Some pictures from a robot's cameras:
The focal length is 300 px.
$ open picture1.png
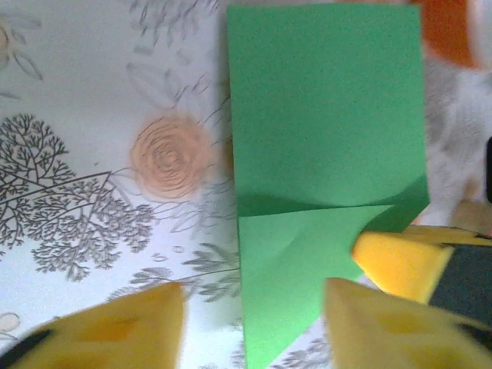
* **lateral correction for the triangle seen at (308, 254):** Right.
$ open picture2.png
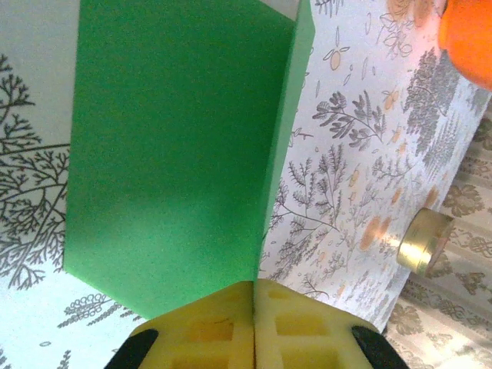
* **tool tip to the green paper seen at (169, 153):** 2 inches.
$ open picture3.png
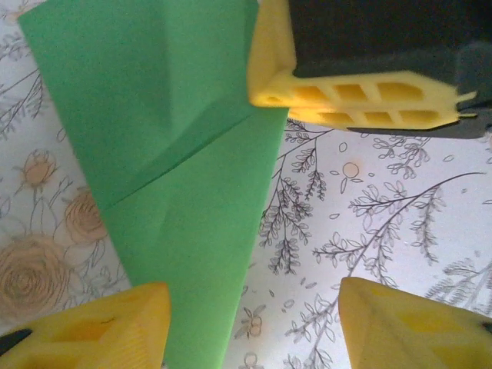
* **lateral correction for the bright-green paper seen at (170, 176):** Left.
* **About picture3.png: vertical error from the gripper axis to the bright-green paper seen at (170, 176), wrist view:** Up by 1 inch.
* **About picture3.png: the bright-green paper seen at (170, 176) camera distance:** 5 inches.
